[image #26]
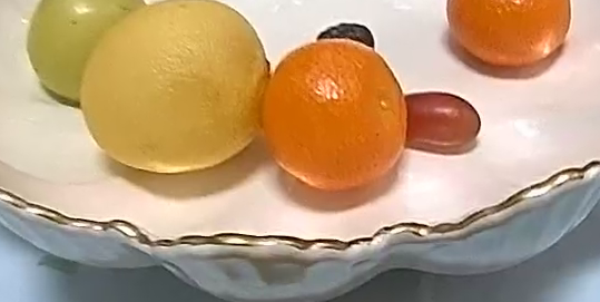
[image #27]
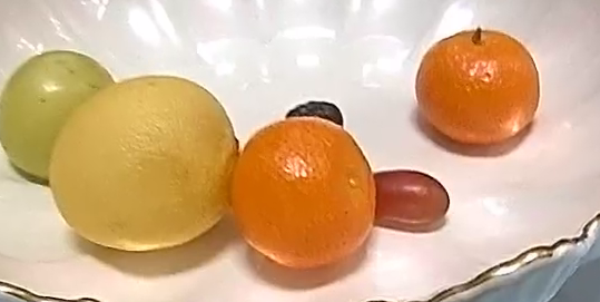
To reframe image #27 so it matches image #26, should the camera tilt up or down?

Down

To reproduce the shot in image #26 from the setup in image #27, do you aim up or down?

Down

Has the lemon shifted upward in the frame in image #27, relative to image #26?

No

